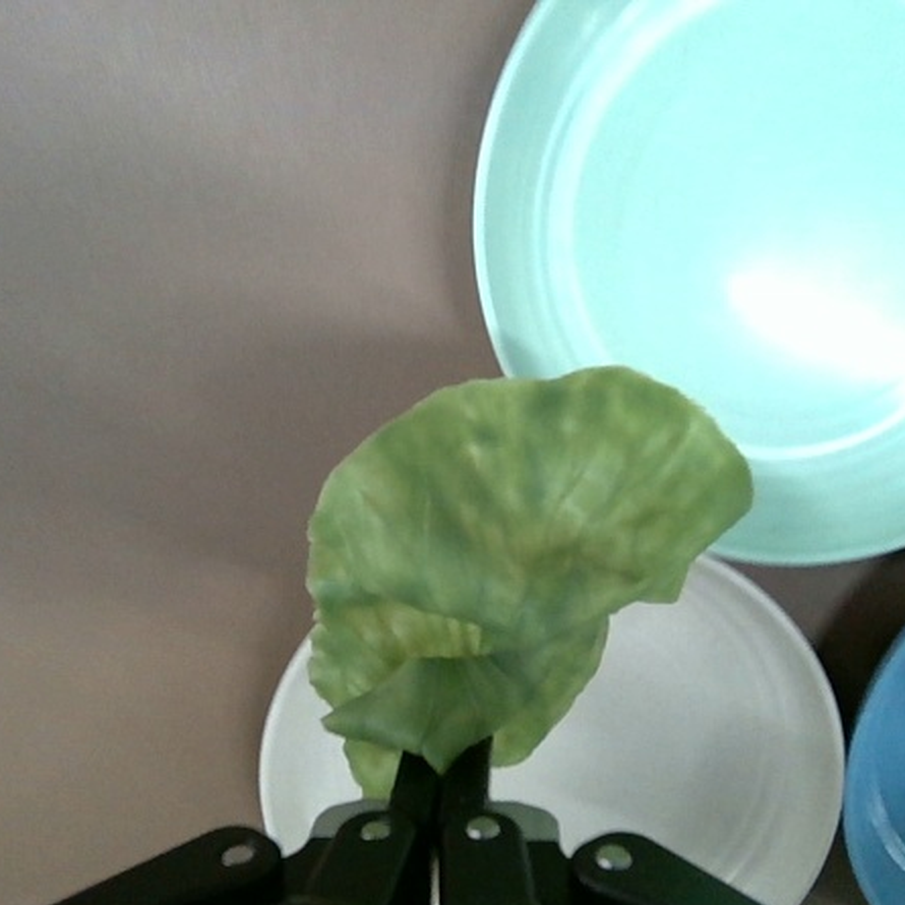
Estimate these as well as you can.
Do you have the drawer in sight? no
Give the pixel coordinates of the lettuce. (521, 539)
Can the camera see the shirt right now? no
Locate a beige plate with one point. (714, 755)
